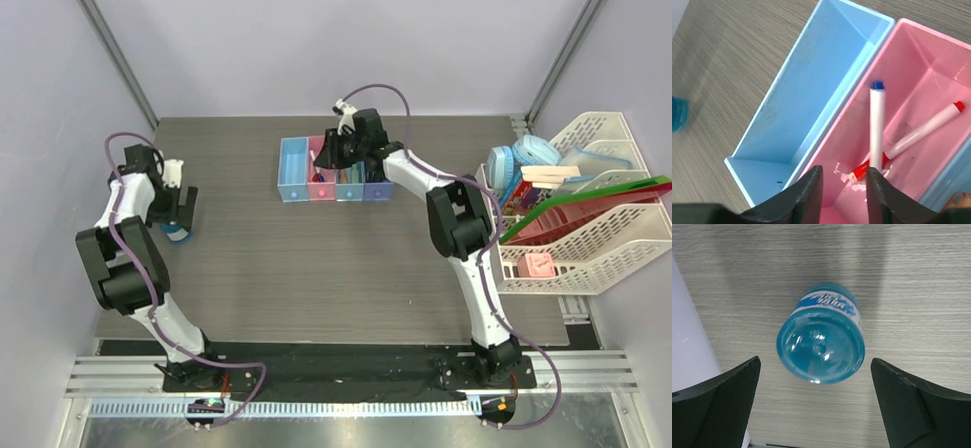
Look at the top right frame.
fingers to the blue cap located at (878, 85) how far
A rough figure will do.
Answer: about 6 centimeters
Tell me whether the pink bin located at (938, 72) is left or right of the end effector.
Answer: right
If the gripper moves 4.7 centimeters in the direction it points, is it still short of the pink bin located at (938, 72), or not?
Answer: yes
